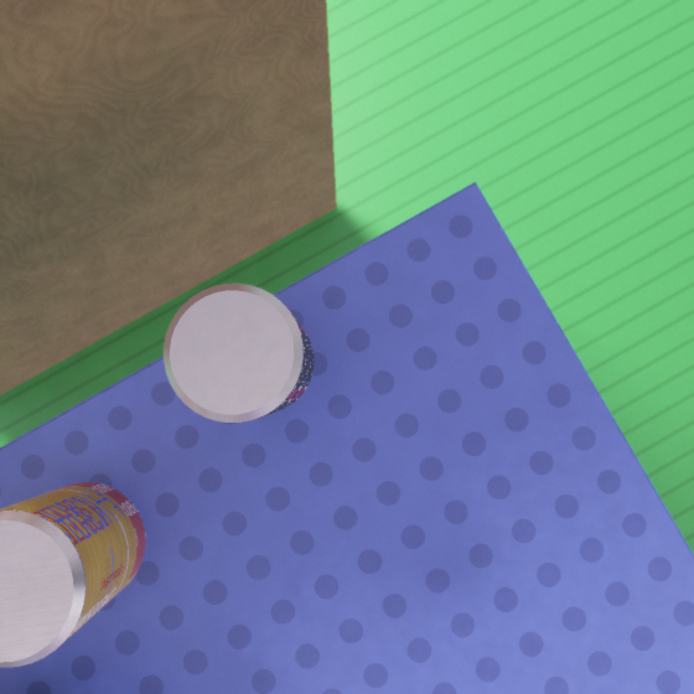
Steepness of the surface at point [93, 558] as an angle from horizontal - 90°
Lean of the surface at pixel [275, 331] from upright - 90°
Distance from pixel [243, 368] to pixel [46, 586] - 14 cm
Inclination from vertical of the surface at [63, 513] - 0°
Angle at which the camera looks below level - 87°
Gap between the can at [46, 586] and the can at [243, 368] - 9 cm
